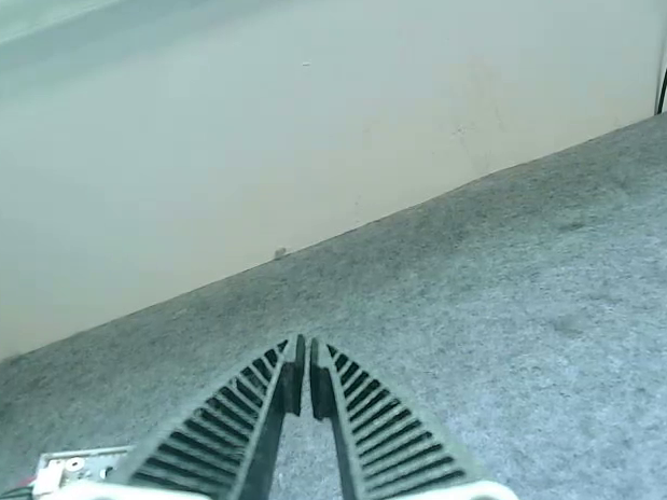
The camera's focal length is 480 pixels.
At what distance from the camera does point [485, 23] appear (mm)?
=> 410 mm.
Verify: point [65, 60] has smaller depth from the camera than point [407, 193].
=> Yes.
Which one is more distant from the lens: point [623, 18] or point [357, 344]?
=> Point [623, 18].
Depth-wise, point [424, 462] or point [237, 100]: which comes first?
=> Point [424, 462].
Let me check the distance from point [357, 344] to point [424, 462]. Use mm.
=> 239 mm.
